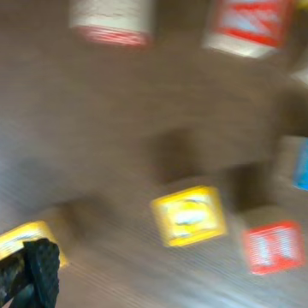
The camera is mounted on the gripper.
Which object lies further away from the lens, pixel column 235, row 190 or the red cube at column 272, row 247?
pixel column 235, row 190
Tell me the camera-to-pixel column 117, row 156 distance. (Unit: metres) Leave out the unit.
0.188
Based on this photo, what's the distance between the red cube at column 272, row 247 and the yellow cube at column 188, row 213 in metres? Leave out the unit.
0.056
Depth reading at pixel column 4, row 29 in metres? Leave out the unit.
0.184
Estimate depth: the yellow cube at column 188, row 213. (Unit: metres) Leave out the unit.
0.167
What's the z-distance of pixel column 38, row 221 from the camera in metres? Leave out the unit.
0.177
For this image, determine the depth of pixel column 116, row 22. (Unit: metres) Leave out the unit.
0.165
